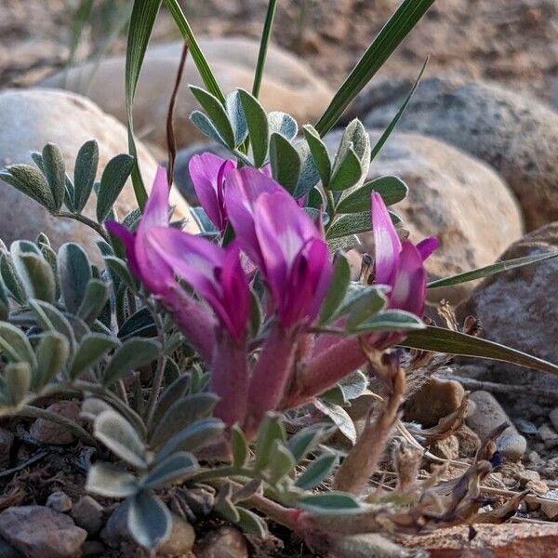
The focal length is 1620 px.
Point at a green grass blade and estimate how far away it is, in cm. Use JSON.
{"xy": [397, 115], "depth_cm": 29.5}
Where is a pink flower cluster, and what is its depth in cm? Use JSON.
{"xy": [283, 279], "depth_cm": 23.5}
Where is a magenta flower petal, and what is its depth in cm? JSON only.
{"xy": [384, 242], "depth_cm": 25.4}
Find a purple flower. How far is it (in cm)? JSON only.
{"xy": [279, 245], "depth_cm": 23.5}
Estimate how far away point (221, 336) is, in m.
0.24
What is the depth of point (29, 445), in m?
0.28
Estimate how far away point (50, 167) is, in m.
0.28
